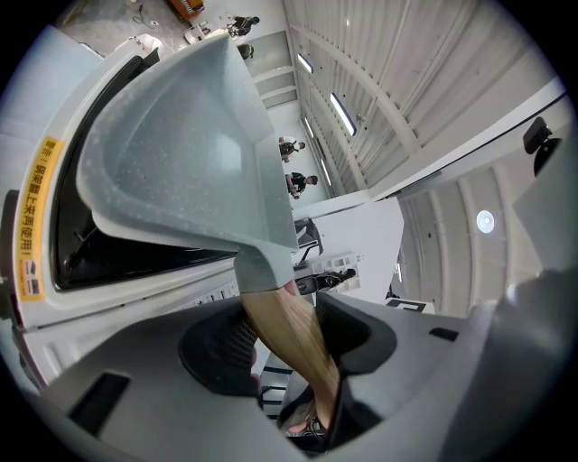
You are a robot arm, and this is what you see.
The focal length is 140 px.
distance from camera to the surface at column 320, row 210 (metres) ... 2.75
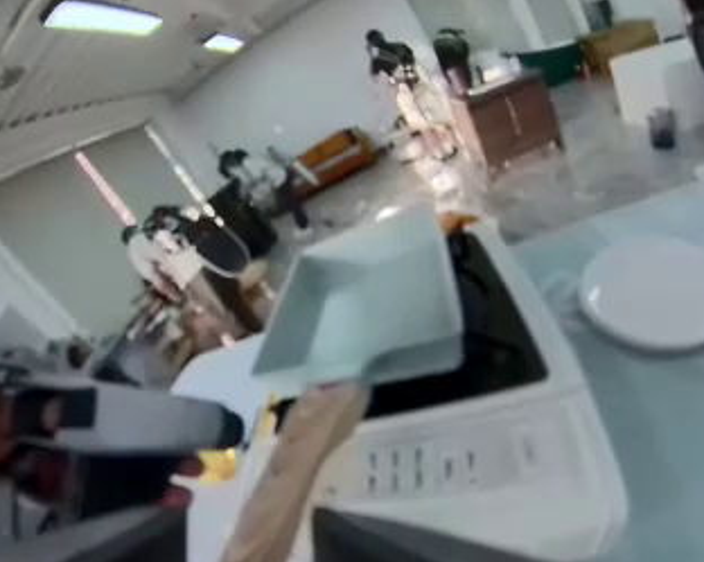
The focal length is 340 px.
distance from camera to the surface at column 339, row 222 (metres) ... 4.03
